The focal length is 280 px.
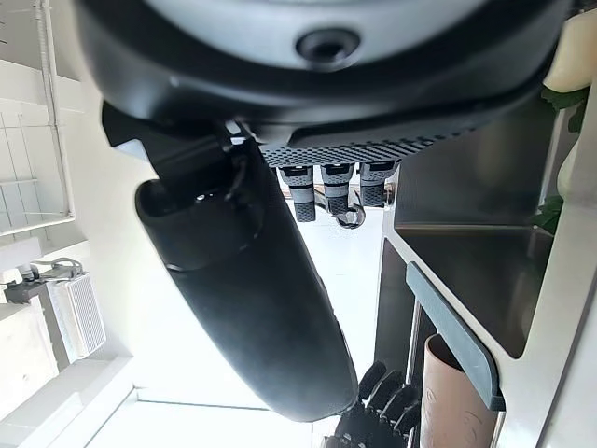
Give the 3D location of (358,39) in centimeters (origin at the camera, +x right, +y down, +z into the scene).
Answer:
(0.9, -2.9, 4.2)

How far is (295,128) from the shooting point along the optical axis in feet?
0.188

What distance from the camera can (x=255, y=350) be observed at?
0.262ft

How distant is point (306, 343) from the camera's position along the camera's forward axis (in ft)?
0.270

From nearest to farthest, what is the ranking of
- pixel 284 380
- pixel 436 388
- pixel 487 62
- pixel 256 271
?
pixel 487 62 → pixel 256 271 → pixel 284 380 → pixel 436 388

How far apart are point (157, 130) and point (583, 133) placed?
0.441ft

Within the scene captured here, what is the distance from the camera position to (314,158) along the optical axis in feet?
0.308

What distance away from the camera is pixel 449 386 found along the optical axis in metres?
0.234

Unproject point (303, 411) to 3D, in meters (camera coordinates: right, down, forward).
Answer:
(0.002, 0.063, 0.100)

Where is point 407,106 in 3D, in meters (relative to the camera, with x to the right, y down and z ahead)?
(0.020, -0.023, 0.052)

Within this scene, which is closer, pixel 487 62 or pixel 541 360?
pixel 487 62

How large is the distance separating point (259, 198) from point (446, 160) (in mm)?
402

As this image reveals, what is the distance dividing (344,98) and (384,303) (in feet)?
1.667

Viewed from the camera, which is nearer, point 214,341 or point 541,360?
point 214,341

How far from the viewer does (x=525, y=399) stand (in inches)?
5.09

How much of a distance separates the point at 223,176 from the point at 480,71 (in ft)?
0.165

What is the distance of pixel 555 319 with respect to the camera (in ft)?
0.366

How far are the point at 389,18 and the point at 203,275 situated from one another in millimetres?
60

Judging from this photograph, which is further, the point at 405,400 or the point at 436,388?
the point at 405,400

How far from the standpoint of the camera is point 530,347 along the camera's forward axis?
0.126m

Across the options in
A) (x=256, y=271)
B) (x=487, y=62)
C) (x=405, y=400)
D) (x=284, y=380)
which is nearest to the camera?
(x=487, y=62)

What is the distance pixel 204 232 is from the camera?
6.1cm
